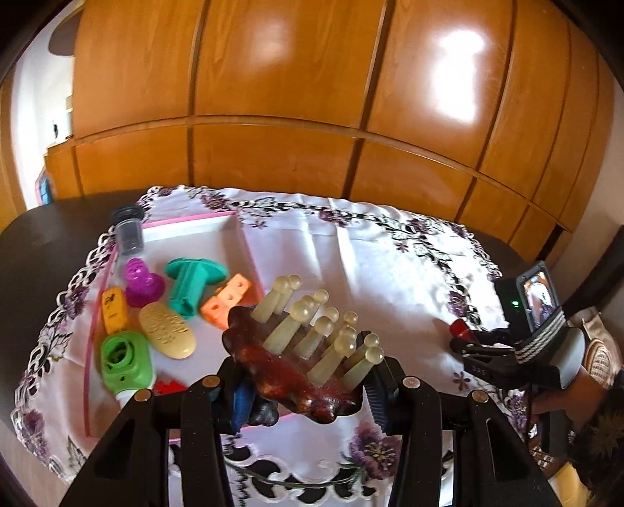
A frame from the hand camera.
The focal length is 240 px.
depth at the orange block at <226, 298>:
23 cm
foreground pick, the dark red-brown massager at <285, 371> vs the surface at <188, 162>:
The dark red-brown massager at <285, 371>
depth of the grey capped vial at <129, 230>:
25 cm
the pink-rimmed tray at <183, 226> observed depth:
32 cm
